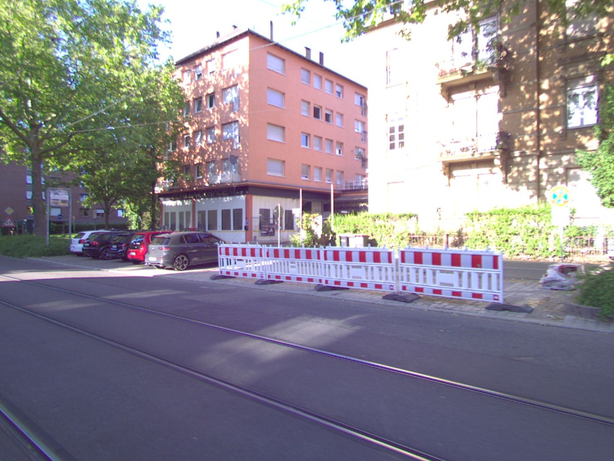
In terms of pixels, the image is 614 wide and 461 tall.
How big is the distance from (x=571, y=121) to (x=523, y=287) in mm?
12355

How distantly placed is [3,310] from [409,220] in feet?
53.6

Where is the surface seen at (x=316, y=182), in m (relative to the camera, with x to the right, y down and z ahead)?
(0.84, -4.31, 39.70)

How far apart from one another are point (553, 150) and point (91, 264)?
2185cm

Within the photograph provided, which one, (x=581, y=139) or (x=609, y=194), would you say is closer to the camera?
(x=609, y=194)

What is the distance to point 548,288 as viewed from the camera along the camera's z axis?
34.0ft

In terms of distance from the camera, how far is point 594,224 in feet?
50.9

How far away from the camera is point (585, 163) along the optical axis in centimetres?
1861

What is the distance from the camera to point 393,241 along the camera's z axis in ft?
68.1

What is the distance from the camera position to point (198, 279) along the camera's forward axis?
14011 millimetres

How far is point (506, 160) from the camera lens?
2029cm

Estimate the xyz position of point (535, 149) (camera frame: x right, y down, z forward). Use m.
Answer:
(10.33, -3.57, 19.43)

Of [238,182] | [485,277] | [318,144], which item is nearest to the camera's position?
[485,277]

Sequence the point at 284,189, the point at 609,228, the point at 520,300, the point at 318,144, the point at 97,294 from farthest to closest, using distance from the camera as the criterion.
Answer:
the point at 318,144
the point at 284,189
the point at 609,228
the point at 97,294
the point at 520,300

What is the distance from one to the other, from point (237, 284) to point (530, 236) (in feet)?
37.8

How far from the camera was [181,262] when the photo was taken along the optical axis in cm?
1664

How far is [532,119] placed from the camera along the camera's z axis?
64.5 ft

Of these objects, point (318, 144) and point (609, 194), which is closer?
point (609, 194)

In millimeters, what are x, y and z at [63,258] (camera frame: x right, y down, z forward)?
(-13495, 1519, 23978)

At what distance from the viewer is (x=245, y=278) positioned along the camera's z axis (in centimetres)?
1375

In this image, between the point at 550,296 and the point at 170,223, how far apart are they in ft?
124

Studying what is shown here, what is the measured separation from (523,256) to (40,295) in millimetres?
16275

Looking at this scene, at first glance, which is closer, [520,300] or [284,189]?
[520,300]
